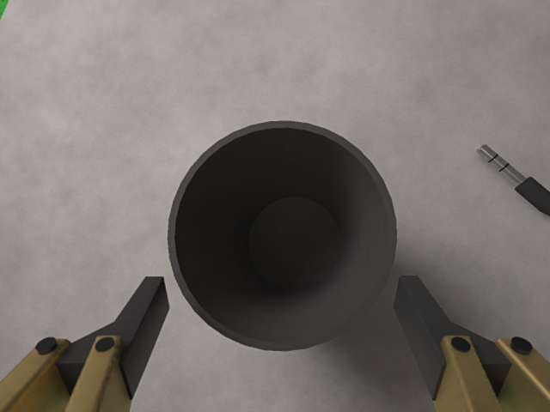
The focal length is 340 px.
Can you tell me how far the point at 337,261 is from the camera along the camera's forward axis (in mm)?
198

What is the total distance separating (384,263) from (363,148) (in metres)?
0.107

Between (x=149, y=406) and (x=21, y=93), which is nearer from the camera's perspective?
(x=149, y=406)

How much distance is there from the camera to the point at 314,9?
0.763 feet

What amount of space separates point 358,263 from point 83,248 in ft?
0.587

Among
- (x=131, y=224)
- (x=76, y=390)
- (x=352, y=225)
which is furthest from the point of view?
(x=131, y=224)

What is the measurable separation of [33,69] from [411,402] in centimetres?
33.6

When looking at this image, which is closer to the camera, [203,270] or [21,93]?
[203,270]

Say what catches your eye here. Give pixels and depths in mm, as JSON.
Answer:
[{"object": "plug", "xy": [519, 180], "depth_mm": 188}, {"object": "cup", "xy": [282, 235], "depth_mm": 205}]

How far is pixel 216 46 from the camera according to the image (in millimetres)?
238

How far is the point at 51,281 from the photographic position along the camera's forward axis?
0.224m

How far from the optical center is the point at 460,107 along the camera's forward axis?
8.17 inches

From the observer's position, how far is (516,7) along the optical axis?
0.701 feet

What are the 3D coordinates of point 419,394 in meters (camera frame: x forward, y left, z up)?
(0.184, -0.078, -0.102)

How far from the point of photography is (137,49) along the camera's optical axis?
0.808 feet

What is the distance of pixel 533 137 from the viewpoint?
199 mm

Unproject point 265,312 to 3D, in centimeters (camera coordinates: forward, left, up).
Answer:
(15.3, 0.4, -4.8)

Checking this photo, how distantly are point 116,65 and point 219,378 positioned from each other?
0.223 m
